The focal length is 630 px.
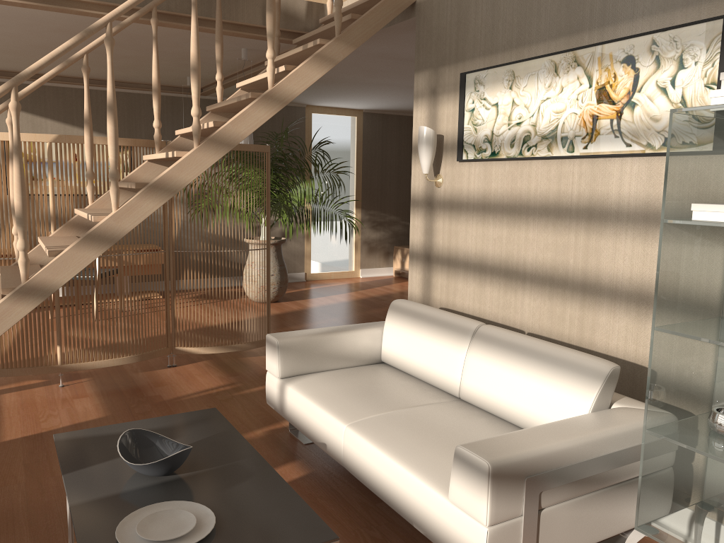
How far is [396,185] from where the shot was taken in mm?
9337

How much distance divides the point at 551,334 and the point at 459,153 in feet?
3.80

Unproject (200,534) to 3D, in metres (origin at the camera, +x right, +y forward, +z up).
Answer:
(-0.49, 1.91, -0.80)

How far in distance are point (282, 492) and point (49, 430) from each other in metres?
1.90

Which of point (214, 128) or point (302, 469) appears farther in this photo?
point (214, 128)

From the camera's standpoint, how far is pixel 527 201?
3149 mm

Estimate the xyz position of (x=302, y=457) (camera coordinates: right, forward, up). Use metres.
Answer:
(-0.30, 3.16, -0.94)

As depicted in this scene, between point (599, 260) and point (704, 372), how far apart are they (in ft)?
2.78

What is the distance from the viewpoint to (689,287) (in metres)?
1.93

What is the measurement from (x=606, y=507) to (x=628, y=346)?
2.63ft

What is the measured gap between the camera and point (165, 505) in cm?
206

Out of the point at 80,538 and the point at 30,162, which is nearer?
the point at 80,538

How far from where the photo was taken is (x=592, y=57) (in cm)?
275

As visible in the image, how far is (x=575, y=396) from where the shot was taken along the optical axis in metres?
2.34

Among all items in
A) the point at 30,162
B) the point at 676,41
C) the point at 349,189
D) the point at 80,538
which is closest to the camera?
the point at 80,538

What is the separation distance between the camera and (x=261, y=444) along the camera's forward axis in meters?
3.31

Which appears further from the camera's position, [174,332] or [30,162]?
[174,332]

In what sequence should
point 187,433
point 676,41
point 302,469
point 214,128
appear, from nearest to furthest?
point 676,41 → point 187,433 → point 302,469 → point 214,128

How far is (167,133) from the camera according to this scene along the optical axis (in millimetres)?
7594

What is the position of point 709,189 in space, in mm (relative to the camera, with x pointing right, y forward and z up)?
(1063, 1918, 252)

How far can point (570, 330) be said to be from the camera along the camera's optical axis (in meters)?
2.95

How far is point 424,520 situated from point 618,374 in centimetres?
88

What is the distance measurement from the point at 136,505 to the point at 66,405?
2027mm
